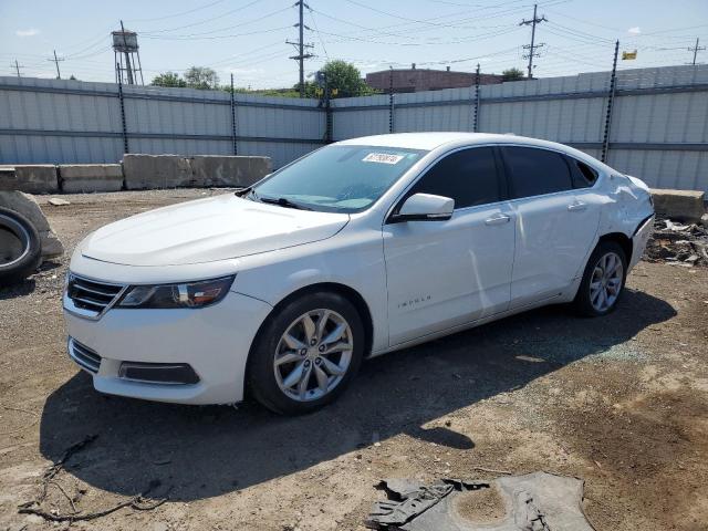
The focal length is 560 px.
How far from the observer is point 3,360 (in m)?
4.22

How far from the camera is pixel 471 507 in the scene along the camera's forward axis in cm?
262

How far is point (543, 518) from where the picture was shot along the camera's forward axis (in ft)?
8.30

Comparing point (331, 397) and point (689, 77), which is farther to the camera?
point (689, 77)

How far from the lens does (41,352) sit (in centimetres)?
435

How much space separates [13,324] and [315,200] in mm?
3099

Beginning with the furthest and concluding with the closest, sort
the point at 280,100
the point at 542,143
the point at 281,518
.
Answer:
1. the point at 280,100
2. the point at 542,143
3. the point at 281,518

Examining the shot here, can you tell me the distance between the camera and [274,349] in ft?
10.2

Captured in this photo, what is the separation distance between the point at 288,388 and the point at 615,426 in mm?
1989

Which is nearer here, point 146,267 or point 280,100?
point 146,267

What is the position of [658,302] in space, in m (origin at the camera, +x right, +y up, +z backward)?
(3.20, -0.39, -5.89)

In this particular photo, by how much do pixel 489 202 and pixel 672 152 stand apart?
9.63m

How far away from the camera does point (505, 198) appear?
14.1ft

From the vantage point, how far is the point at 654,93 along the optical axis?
1190cm

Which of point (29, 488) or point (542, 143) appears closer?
point (29, 488)

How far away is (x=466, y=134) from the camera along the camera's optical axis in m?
4.47

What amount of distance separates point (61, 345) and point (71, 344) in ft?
4.12

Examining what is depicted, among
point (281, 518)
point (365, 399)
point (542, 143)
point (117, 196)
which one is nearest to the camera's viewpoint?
point (281, 518)

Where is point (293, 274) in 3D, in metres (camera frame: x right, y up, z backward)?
(-0.34, -0.05, -3.12)

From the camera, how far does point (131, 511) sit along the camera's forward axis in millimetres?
2578

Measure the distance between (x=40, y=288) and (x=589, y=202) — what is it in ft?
18.1

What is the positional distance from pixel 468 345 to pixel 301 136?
17185mm

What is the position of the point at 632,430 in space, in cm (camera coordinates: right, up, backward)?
(166, -99, -335)
